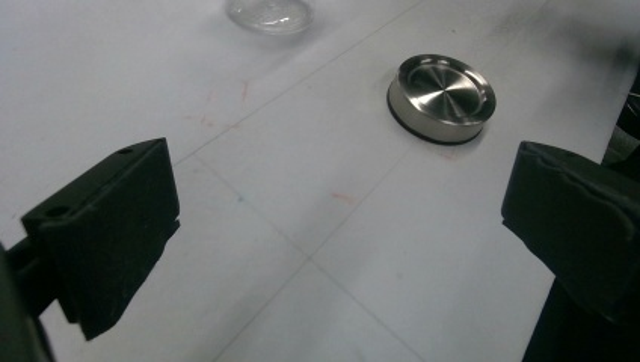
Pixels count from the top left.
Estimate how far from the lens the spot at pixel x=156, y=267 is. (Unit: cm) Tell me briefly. About 15.5 centimeters.
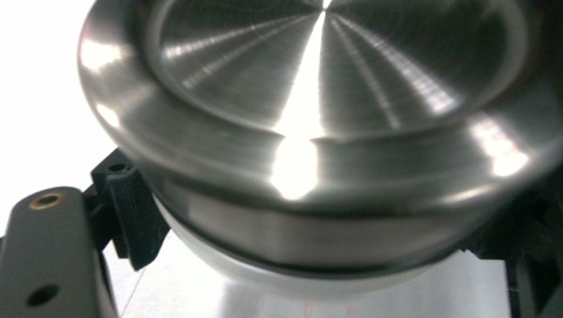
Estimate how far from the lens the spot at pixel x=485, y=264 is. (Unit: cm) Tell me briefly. About 17.2 centimeters.
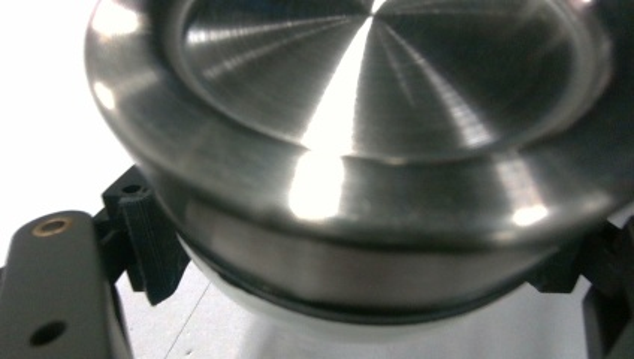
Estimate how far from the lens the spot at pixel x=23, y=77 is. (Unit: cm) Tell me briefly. About 22.0 centimeters.
